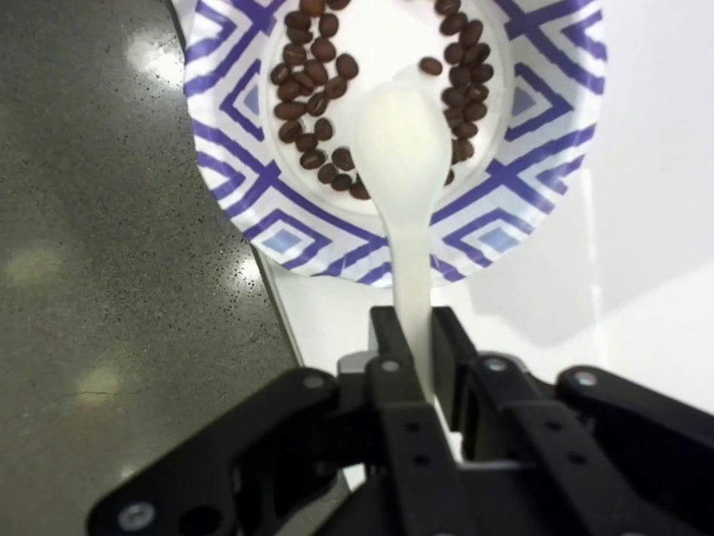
the surface at <547, 318> camera depth (millimetres) ... 291
the surface at <158, 233>/the pale spoon at <403, 149> farther from lens ... surface at <158, 233>
distance between the surface at <21, 498> and the pale spoon at <403, 149> (millimetres) ... 1647
the surface at <21, 498> vs the surface at <56, 42> nearer ... surface at <56, 42>
camera range to the surface at <236, 469> (millimetres) ... 92
range to the surface at <97, 251> (millimetres) ... 1147
